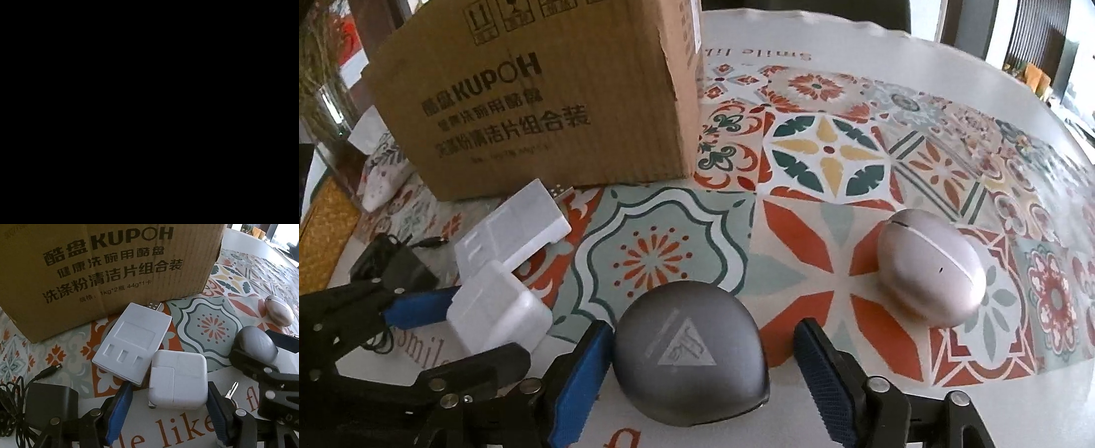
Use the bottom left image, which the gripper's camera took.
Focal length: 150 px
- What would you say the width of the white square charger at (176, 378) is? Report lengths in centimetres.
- 4.2 centimetres.
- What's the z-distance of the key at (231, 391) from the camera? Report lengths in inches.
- 5.1 inches.
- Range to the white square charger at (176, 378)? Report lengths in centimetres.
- 10.4 centimetres.
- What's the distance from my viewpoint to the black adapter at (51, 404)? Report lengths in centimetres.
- 8.2 centimetres.
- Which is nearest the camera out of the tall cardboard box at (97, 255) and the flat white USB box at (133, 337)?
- The tall cardboard box.
